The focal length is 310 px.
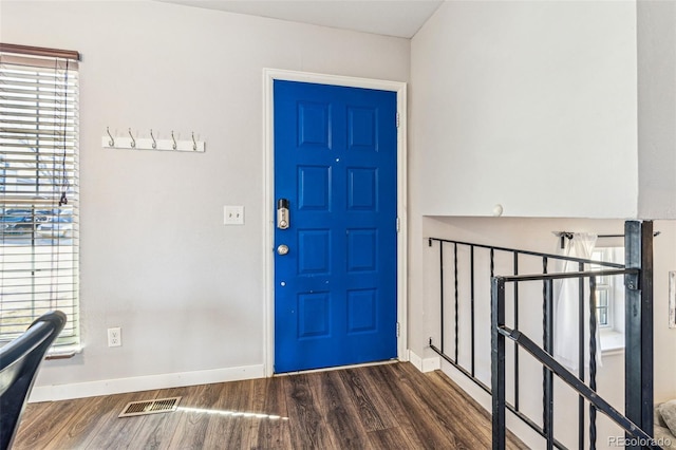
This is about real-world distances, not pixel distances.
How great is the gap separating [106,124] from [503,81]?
90.3 inches

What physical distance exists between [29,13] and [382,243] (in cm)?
263

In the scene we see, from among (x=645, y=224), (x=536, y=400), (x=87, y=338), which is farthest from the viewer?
(x=536, y=400)

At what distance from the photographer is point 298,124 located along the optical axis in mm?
2207

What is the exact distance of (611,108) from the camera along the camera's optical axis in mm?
1031

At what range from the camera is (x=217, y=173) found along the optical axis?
2.11 metres

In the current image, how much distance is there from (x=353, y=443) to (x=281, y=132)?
190cm

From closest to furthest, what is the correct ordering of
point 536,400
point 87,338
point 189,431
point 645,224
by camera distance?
point 645,224, point 189,431, point 87,338, point 536,400

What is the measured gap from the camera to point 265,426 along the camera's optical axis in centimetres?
167

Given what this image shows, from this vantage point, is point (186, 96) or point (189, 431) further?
point (186, 96)

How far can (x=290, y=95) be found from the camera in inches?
86.4

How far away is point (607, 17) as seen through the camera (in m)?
1.03

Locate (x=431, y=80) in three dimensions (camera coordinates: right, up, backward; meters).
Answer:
(0.64, 0.99, -2.13)

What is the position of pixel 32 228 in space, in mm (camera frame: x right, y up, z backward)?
(-1833, -22, -1863)

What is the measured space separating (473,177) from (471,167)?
0.06 m

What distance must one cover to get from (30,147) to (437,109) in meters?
2.54

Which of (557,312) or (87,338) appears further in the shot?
(557,312)

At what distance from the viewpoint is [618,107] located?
1.01 m

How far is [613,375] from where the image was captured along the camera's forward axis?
2896 mm

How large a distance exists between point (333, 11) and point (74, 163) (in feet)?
6.30

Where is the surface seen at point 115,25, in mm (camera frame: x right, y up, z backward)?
(-1391, 1246, -1944)

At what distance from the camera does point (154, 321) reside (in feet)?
6.66

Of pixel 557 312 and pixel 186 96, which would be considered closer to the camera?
pixel 186 96
